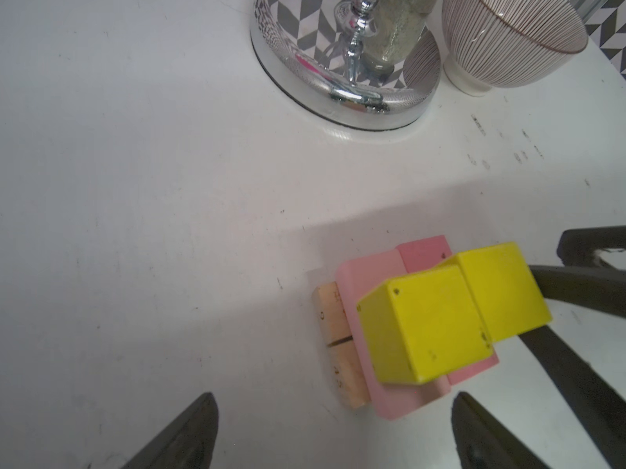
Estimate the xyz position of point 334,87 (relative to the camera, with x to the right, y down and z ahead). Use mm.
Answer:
(16, -91, 182)

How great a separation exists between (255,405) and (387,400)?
2.20 inches

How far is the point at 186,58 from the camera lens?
0.188 m

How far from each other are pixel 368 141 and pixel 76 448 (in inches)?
8.18

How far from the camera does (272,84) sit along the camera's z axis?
0.643 ft

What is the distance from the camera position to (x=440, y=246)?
12.8cm

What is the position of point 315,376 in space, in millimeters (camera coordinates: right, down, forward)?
(2, 63, 118)

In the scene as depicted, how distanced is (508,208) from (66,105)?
0.933 feet

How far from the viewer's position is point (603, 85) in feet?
1.055

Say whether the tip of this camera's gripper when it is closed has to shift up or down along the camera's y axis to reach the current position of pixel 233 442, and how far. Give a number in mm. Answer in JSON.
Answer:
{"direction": "down", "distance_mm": 20}

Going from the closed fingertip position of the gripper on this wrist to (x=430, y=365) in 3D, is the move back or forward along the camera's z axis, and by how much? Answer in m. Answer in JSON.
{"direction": "back", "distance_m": 0.017}

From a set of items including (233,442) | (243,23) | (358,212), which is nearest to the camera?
(233,442)

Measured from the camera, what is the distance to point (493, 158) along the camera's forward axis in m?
0.213

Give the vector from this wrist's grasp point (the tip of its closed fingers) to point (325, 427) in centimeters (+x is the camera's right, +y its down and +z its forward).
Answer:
(0.0, 2.1, 2.0)

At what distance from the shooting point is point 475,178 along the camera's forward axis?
0.651ft

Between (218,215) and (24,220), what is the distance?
8.0cm

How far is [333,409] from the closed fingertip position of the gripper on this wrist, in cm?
2.9

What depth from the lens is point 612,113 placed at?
0.972 ft

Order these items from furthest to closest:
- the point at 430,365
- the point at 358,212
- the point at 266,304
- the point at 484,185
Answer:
1. the point at 484,185
2. the point at 358,212
3. the point at 266,304
4. the point at 430,365

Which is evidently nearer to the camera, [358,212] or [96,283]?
[96,283]

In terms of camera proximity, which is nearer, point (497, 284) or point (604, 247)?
point (497, 284)

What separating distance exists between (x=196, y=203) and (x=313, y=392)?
0.351ft

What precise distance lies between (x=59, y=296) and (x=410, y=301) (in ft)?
0.460

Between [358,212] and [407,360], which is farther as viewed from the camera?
[358,212]

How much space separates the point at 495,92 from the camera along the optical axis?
0.839ft

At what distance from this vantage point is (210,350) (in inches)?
4.52

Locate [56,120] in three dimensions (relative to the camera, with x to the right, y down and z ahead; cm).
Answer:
(-13.1, -5.4, 14.9)
